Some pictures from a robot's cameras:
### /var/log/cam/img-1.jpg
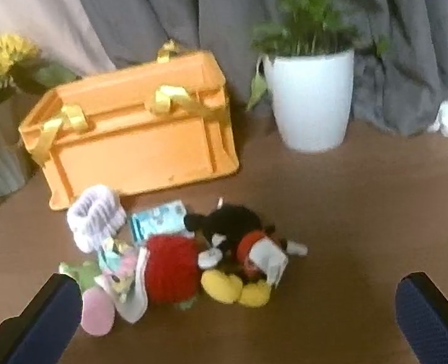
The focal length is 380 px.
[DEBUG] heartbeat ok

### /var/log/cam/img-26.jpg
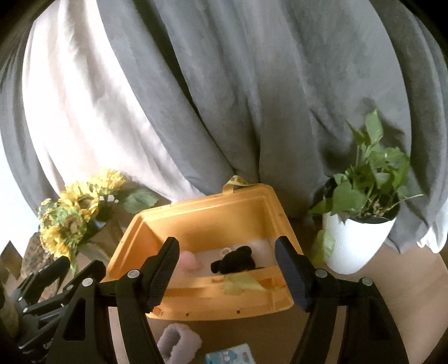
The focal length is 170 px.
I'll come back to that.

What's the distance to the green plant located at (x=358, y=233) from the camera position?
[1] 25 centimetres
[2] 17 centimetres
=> 2
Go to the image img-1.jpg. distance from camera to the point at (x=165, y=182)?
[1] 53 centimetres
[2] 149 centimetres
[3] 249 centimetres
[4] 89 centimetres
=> 1
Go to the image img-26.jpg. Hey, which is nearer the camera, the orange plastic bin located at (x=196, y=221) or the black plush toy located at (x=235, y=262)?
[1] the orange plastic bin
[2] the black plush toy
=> 2
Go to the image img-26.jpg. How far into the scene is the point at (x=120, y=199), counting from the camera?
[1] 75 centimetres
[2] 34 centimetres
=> 2
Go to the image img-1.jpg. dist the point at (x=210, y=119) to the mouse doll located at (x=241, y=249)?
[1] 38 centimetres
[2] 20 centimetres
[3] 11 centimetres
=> 2
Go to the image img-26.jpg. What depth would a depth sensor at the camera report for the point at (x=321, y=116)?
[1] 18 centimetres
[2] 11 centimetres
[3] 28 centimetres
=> 3
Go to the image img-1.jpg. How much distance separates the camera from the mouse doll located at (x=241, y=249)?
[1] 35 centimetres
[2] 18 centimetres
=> 1
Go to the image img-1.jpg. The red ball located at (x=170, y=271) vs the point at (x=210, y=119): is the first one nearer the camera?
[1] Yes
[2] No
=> 1
